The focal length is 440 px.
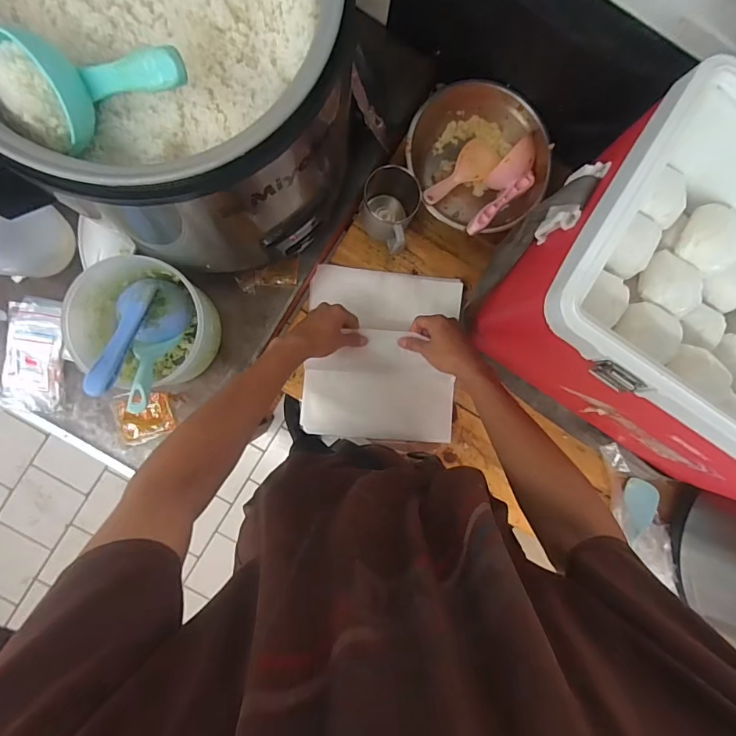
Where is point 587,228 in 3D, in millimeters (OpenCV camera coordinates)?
(217, -138, 435)

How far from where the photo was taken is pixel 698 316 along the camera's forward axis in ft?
1.88

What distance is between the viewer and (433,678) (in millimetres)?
217

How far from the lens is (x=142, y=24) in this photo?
42.1 centimetres

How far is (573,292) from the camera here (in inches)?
16.30

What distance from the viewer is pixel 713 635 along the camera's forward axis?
0.906 feet

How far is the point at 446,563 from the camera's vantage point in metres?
0.33

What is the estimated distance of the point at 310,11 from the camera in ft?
1.30

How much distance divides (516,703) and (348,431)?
55.9 centimetres

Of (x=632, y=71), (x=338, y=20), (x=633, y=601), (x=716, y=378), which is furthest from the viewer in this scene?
(x=632, y=71)

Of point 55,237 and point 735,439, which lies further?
point 55,237

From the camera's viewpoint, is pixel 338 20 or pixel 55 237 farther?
pixel 55 237

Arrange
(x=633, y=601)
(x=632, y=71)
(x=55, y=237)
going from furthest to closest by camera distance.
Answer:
(x=55, y=237)
(x=632, y=71)
(x=633, y=601)

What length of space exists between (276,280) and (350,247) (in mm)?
148

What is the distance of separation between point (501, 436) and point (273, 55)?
18.00 inches

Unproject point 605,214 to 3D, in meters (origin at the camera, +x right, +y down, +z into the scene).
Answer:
(0.226, -0.146, 0.417)

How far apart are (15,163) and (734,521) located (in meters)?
0.97

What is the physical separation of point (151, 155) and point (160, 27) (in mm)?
123

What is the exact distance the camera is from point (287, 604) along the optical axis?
0.867ft

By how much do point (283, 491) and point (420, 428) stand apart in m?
0.32

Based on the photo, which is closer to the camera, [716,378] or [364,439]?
[716,378]

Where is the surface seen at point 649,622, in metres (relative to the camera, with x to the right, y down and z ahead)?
(0.192, 0.173, 0.293)

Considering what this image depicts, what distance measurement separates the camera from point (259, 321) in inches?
26.88
